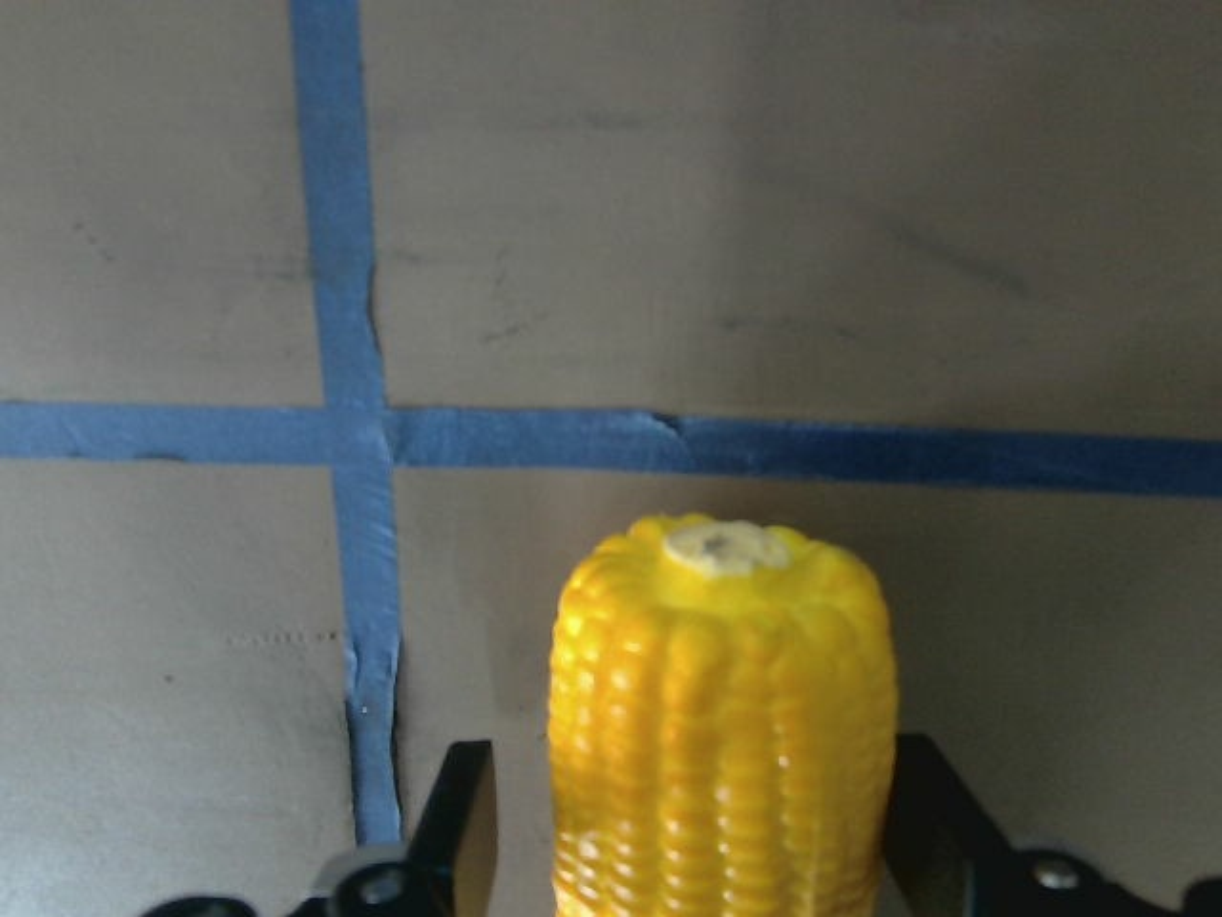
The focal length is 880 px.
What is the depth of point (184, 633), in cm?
16.3
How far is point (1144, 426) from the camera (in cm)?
14.3
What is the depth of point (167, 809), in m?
0.176
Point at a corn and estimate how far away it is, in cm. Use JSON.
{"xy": [722, 698], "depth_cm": 11.1}
